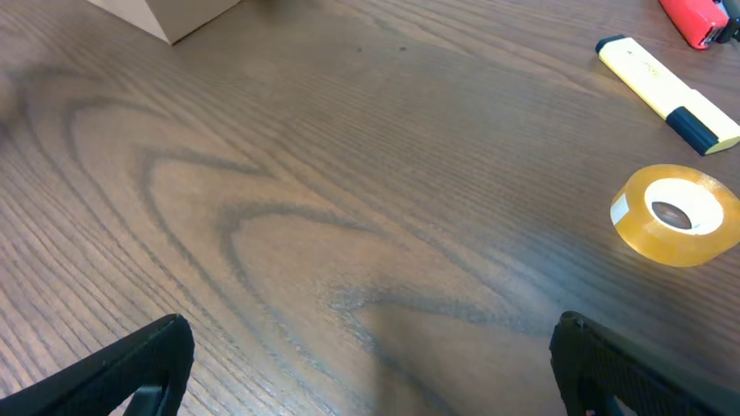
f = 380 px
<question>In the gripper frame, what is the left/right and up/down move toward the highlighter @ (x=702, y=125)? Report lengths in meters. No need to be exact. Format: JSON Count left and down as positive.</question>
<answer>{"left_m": -0.21, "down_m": -0.02}</answer>
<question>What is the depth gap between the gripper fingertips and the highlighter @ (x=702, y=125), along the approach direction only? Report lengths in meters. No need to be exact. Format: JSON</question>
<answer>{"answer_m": 0.16}</answer>
